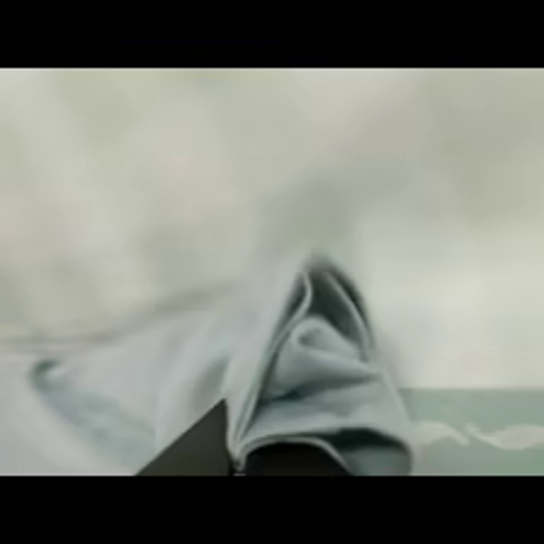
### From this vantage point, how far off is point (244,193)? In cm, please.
The distance from the camera to point (244,193) is 24.6 centimeters.

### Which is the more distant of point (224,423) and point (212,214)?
Comparing point (224,423) with point (212,214), the object at greater depth is point (212,214).

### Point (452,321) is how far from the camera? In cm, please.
Point (452,321) sits 21.6 centimeters from the camera.

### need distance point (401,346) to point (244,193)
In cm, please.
Taking depth into account, point (401,346) and point (244,193) are 9.5 centimeters apart.

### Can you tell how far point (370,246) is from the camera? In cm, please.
Looking through the camera, point (370,246) is about 22.3 centimeters away.

